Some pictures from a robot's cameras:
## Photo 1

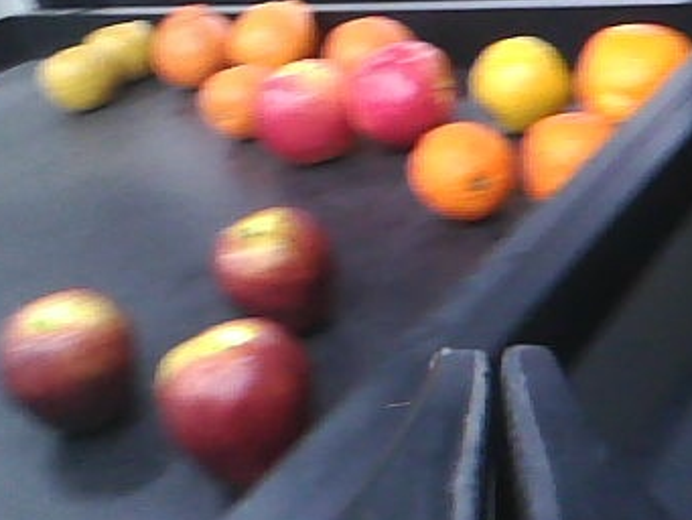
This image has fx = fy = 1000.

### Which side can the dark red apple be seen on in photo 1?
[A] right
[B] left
B

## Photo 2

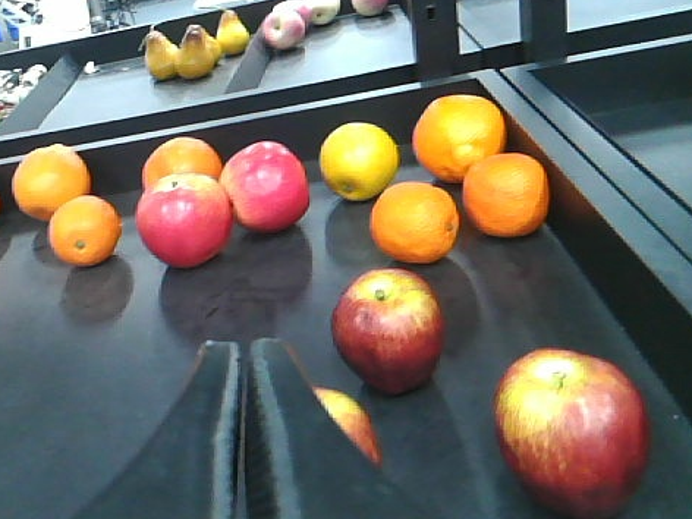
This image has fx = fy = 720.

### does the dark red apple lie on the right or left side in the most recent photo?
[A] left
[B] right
B

